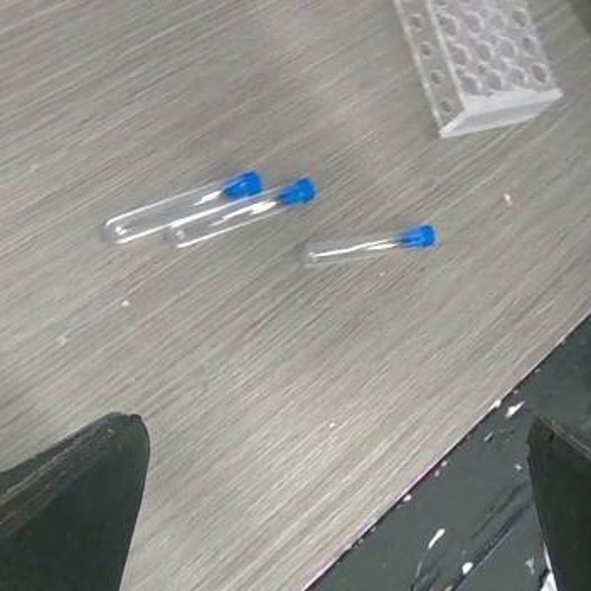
1. Robot, how far forward along the gripper's axis is the single at pixel 369,244 from your fingertips? Measure in mm. Roughly is fine.
212
2. gripper to the single at pixel 369,244: go left or go right?
right
